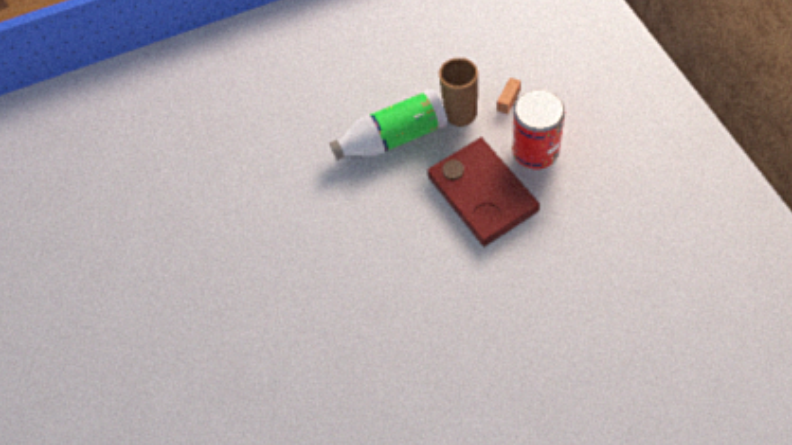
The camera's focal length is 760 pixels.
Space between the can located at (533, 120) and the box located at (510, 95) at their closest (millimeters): 43 millimetres
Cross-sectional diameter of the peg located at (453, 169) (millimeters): 32 millimetres
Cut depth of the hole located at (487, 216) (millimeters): 5 millimetres
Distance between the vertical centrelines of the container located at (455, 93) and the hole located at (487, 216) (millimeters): 206 millimetres
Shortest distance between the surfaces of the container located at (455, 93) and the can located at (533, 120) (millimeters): 72 millimetres
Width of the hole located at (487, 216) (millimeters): 42 millimetres
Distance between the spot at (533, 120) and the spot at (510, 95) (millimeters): 140 millimetres
